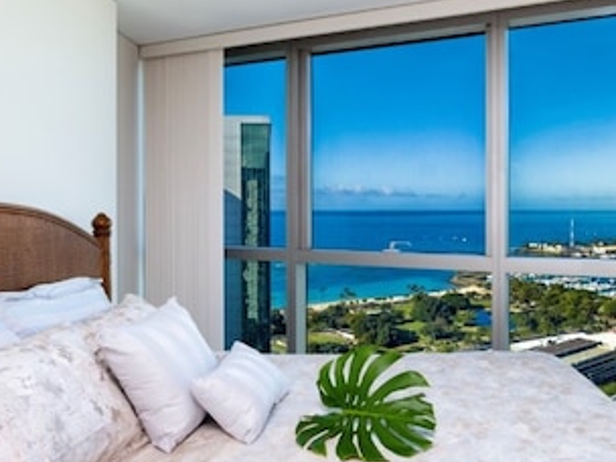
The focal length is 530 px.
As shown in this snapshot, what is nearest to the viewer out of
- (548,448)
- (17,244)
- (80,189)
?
(548,448)

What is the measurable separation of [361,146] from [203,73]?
111cm

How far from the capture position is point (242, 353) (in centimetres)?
198

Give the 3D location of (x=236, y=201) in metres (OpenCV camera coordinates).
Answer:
(-0.46, -0.20, 3.79)

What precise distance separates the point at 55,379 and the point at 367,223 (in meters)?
2.25

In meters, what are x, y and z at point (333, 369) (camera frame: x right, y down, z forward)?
(0.11, 0.54, 2.02)

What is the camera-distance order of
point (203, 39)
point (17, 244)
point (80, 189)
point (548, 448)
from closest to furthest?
1. point (548, 448)
2. point (17, 244)
3. point (80, 189)
4. point (203, 39)

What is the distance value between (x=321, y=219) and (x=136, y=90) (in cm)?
149

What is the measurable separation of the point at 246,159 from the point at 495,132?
5.66ft

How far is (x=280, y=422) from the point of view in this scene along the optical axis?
1.74 m

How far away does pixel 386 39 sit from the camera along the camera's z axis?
3226 millimetres

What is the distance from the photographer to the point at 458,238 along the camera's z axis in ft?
9.98

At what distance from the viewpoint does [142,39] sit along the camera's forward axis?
3.61 metres

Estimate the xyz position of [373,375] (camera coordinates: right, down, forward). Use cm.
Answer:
(24, 51, 182)

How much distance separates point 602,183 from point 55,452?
274cm

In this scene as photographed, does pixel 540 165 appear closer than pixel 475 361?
No

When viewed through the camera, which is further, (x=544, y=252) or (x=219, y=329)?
(x=219, y=329)

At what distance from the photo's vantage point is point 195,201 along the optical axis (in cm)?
361

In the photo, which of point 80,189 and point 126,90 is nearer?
point 80,189

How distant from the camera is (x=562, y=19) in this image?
272 cm

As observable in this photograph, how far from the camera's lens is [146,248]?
3766mm

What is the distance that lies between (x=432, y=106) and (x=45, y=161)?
207 cm

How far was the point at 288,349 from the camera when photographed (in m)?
3.62
